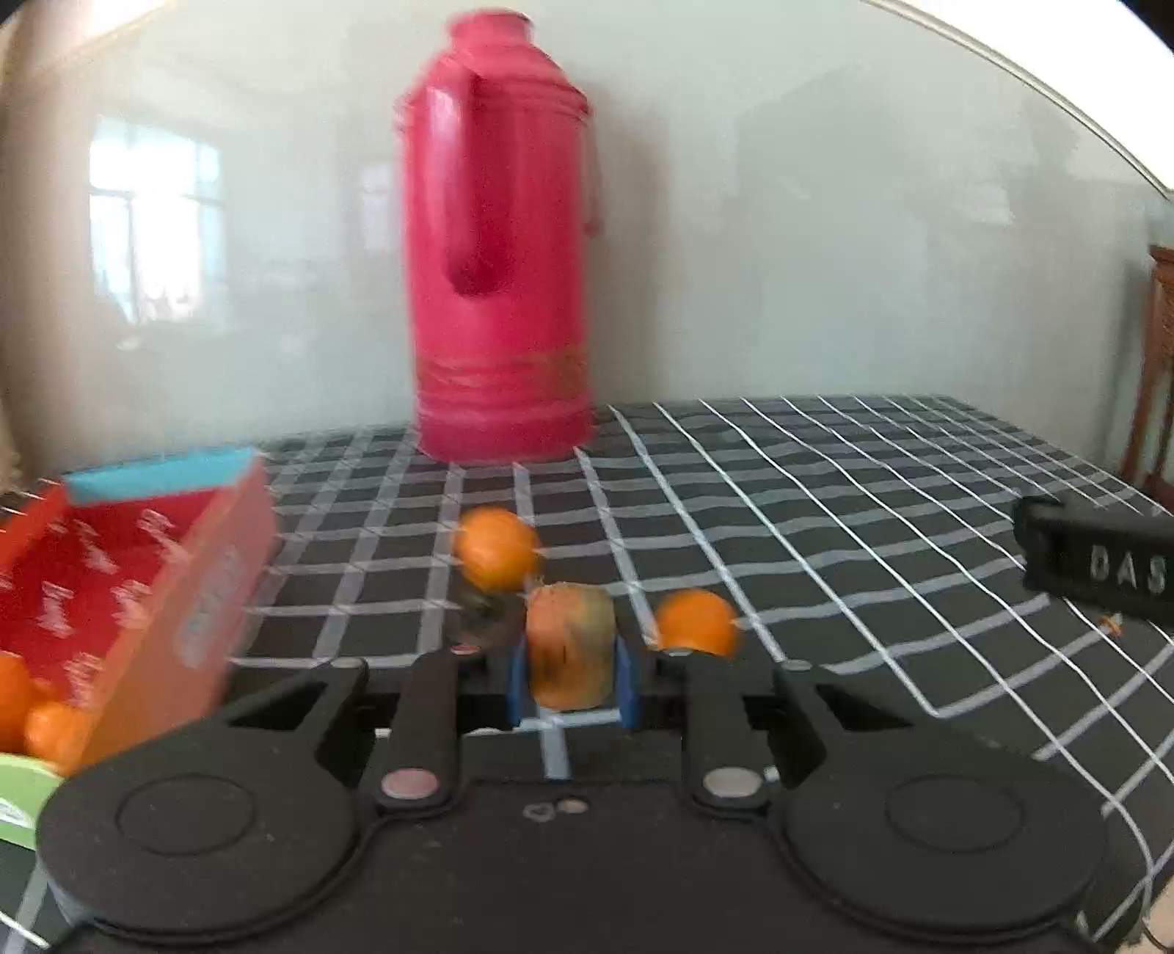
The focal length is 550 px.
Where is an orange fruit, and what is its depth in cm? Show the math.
Location: (495, 548)
Edge pixels: (454, 549), (537, 549)
Size in pixels = 537 - 454 = 83 px
Actual size ~ 3.7 cm
Depth = focal length * actual size / size in pixels = 550 * 3.7 / 83 = 24.5 cm
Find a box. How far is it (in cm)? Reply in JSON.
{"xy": [128, 584], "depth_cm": 23.6}
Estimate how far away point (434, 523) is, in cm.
31.6
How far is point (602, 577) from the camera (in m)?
0.259
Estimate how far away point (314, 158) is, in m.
0.407
